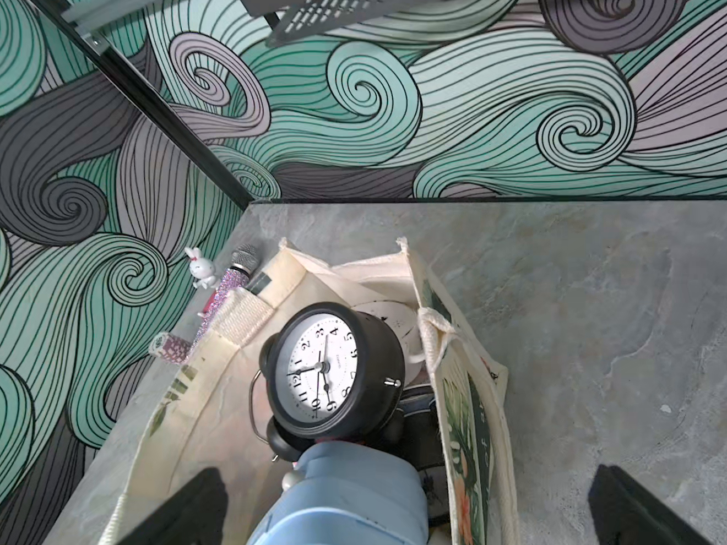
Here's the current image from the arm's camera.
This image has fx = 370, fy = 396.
- For this image, determine the depth of the point at [443, 53].
A: 28.6 centimeters
B: 18.0 centimeters
C: 11.3 centimeters
D: 45.5 centimeters
- D
- what depth is the point at [404, 534] at
A: 18.3 centimeters
B: 9.3 centimeters
- A
- The point at [228, 211] farther than the point at [103, 15] by?
A: 31.1 centimeters
B: 16.0 centimeters
- A
- How much further from the camera does the point at [57, 306] appear to be than the point at [369, 359]?
A: 69.8 centimeters
B: 44.2 centimeters
C: 17.8 centimeters
D: 28.0 centimeters
- B
